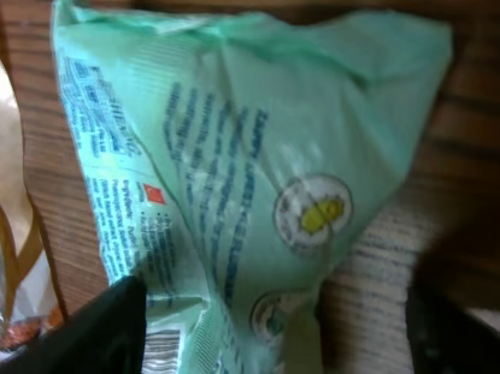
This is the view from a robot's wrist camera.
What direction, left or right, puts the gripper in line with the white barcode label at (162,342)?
Left for the white barcode label at (162,342).
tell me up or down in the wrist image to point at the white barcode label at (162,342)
Nudge it down.
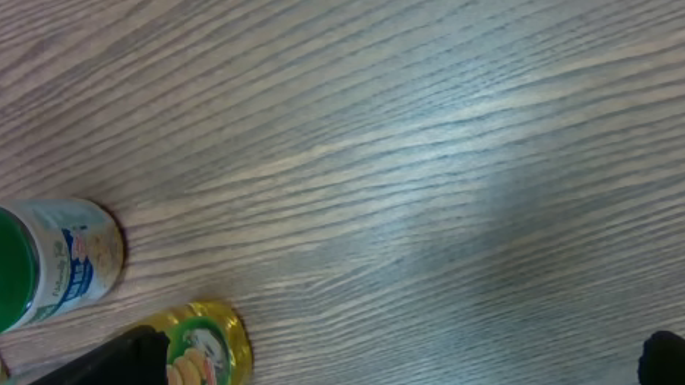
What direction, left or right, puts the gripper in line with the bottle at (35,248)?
Left for the bottle at (35,248).
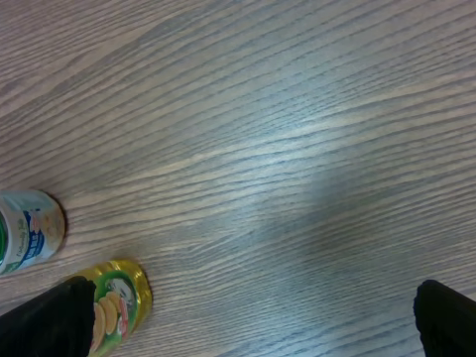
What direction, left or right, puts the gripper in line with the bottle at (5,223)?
Left for the bottle at (5,223).
